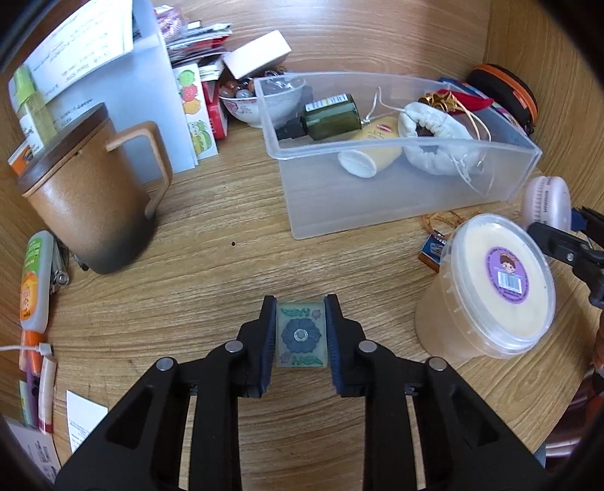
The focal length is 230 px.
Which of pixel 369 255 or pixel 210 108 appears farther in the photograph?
pixel 210 108

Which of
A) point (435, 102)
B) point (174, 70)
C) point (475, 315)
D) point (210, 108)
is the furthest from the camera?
point (210, 108)

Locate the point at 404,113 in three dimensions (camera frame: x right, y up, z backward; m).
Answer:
(0.093, 0.120, -0.173)

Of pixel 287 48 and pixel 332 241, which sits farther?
pixel 287 48

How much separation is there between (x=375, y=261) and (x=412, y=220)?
53mm

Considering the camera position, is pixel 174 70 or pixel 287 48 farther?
pixel 287 48

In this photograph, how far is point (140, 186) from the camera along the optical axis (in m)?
0.148

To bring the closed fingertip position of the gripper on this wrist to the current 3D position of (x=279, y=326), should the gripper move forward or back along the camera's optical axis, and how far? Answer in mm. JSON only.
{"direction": "back", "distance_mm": 21}

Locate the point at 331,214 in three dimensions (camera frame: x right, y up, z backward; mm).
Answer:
(18, 19, -144)

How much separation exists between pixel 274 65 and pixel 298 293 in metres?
0.268

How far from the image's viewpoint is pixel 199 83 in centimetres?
16.5

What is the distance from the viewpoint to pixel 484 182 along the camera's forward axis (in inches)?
5.84

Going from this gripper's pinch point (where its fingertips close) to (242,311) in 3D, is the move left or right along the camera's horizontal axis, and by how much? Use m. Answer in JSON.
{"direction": "left", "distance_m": 0.035}

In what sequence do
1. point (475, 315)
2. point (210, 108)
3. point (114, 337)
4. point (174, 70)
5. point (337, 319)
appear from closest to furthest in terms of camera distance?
1. point (475, 315)
2. point (337, 319)
3. point (114, 337)
4. point (174, 70)
5. point (210, 108)

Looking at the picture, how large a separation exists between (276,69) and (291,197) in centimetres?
22.4

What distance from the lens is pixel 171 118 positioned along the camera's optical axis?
176 millimetres

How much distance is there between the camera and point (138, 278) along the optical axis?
0.472 feet

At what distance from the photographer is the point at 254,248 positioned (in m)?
0.158

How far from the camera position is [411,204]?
15.4 centimetres

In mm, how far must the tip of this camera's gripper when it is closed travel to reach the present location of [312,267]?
27

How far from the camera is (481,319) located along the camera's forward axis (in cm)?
6.1

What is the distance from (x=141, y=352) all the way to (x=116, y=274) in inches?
2.98

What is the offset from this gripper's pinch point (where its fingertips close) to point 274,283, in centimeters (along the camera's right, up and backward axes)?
(-1.7, 1.0, -1.1)

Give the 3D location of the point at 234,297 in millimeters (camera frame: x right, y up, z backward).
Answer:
(-42, -32, -137)

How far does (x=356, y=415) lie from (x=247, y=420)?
0.057 metres

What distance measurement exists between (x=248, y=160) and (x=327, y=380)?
0.673 feet

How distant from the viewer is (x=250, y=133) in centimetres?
25.4
